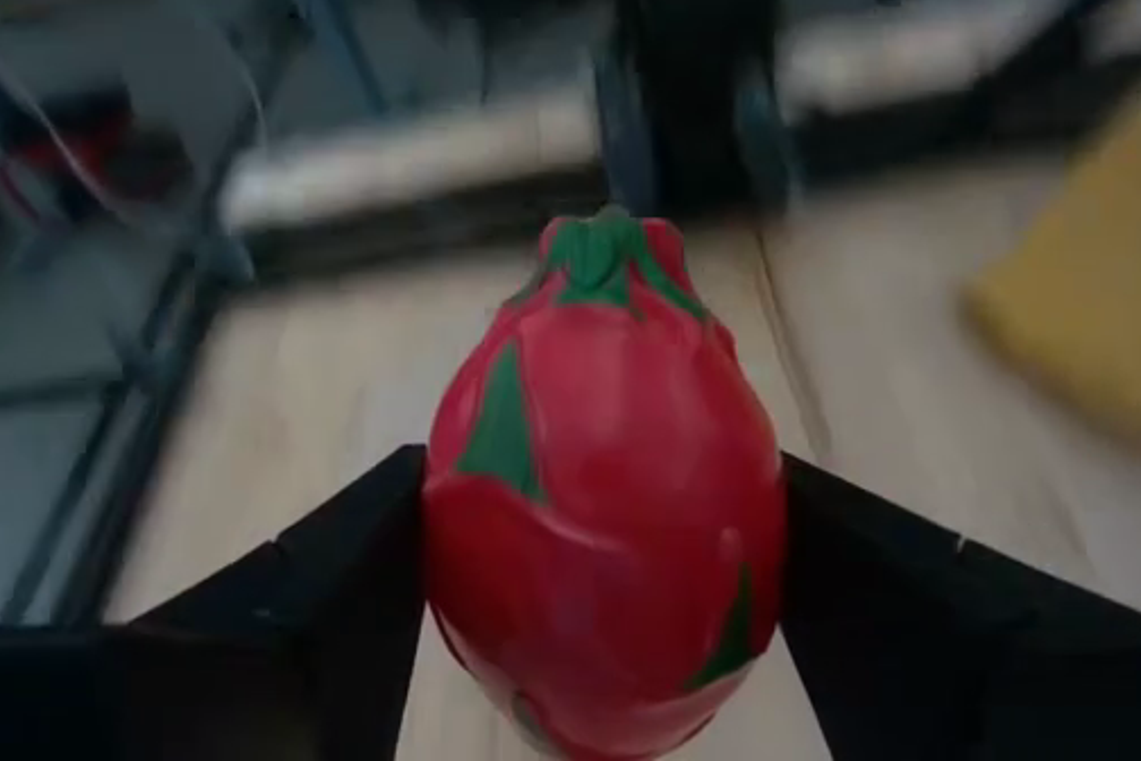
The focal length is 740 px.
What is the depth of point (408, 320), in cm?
49.9
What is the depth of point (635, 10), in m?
0.384
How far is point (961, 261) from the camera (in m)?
0.409
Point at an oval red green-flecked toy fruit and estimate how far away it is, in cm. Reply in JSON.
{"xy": [607, 515], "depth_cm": 7.9}
